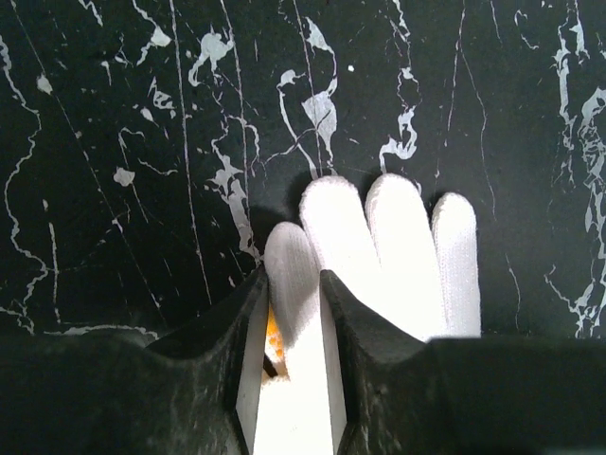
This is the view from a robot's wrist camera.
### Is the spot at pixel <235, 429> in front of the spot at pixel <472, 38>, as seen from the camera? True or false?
true

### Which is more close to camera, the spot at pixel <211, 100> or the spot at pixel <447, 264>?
the spot at pixel <211, 100>

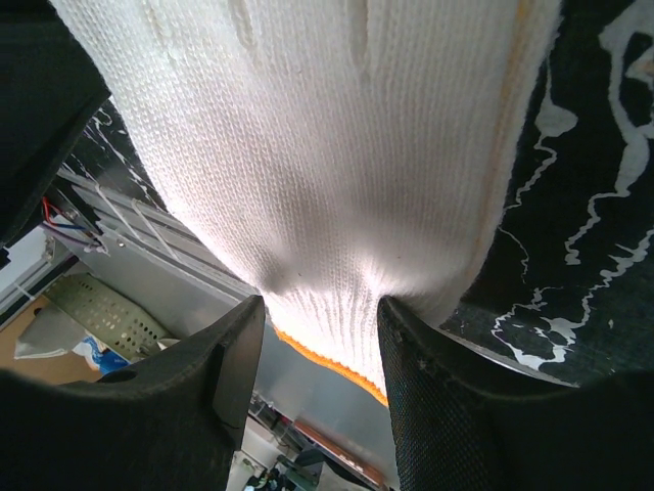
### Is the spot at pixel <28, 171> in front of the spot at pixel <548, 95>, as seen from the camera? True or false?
false

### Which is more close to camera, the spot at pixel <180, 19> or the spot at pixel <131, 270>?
the spot at pixel <180, 19>

